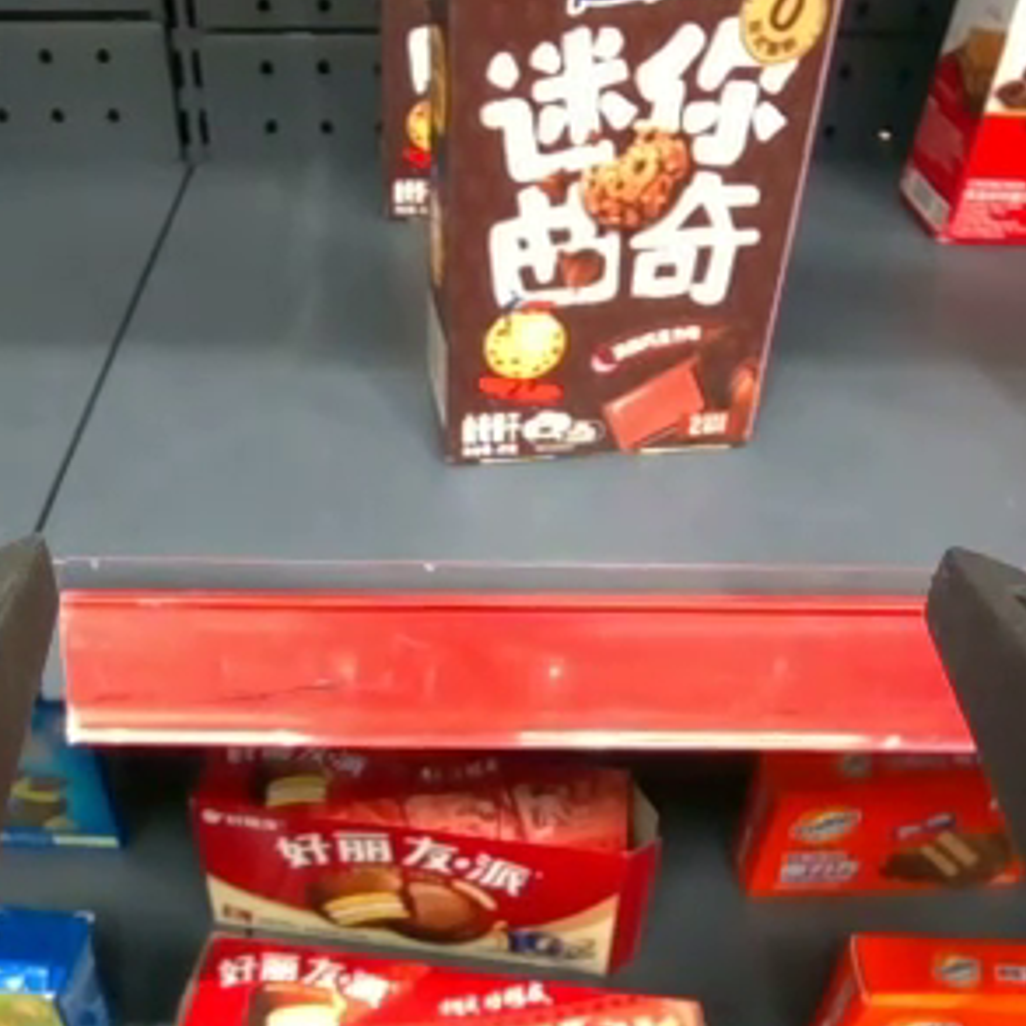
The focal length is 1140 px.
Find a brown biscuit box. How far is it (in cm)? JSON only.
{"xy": [621, 96], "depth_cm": 26.0}
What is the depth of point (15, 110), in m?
0.50
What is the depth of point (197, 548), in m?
0.29
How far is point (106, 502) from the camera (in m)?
0.31
